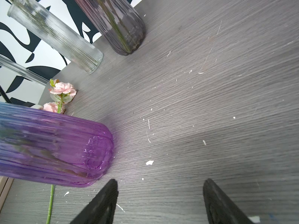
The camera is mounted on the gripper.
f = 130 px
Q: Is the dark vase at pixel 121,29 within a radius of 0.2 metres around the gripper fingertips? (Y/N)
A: N
